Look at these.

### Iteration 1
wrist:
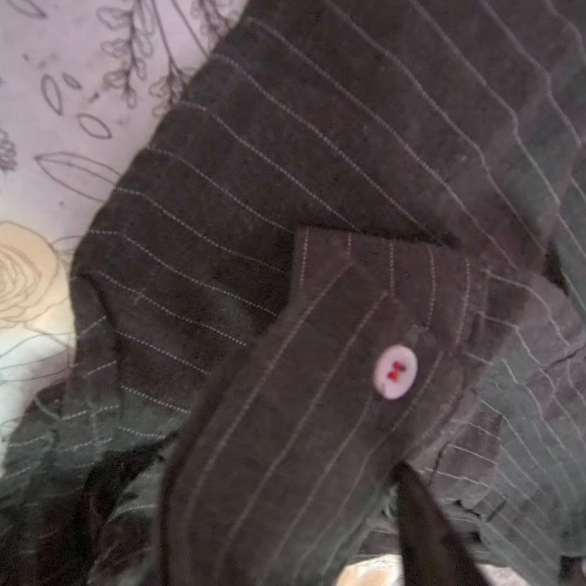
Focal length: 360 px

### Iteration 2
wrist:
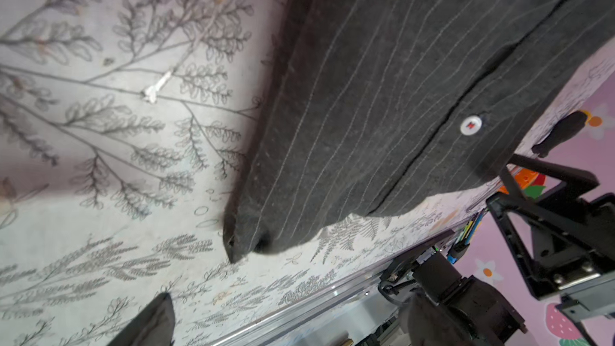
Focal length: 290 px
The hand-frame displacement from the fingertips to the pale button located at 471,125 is 0.10 metres right, 0.02 metres up and 0.08 metres forward.
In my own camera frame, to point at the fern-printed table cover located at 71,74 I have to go up.
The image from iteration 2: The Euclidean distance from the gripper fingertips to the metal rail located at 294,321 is 0.28 metres.
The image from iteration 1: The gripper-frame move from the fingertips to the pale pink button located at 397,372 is 0.02 metres right, 0.04 metres up and 0.00 metres back.
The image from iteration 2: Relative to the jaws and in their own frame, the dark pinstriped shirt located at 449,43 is 0.06 metres right, 0.07 metres up and 0.05 metres forward.
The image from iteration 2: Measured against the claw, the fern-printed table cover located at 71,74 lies left.
